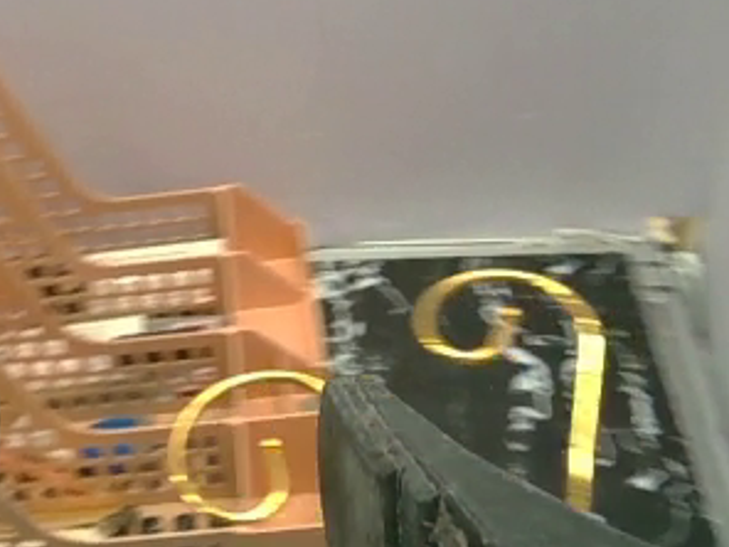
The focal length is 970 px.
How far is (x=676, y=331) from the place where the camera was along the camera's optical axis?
0.790 m

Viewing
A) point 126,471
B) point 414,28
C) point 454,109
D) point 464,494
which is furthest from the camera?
point 454,109

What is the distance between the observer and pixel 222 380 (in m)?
0.697

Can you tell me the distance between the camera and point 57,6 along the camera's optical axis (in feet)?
2.346

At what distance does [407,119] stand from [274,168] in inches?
4.66

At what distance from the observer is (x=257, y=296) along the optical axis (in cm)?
74.5

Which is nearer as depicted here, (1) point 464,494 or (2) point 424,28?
(1) point 464,494

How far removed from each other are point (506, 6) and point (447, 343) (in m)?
0.256

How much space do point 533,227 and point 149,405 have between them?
14.70 inches

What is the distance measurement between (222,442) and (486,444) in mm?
197

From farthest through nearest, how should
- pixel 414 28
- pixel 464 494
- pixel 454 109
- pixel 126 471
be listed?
pixel 454 109, pixel 414 28, pixel 126 471, pixel 464 494

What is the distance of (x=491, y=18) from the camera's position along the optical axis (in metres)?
0.744

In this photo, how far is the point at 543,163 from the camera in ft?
2.742

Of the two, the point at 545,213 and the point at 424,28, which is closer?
the point at 424,28

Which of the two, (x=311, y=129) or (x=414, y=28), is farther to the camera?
(x=311, y=129)

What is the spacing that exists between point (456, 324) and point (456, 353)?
0.166 feet

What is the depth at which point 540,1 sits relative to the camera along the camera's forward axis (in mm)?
737

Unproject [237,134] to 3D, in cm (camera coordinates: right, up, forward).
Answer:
(-10.6, 11.5, 80.1)

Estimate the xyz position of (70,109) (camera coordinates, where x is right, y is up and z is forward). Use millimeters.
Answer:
(-242, 136, 775)

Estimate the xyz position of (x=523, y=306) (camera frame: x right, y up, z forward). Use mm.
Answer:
(124, -27, 806)

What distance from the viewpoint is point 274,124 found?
796 mm

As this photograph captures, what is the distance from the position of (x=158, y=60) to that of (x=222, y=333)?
0.236m

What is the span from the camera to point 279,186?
33.01 inches
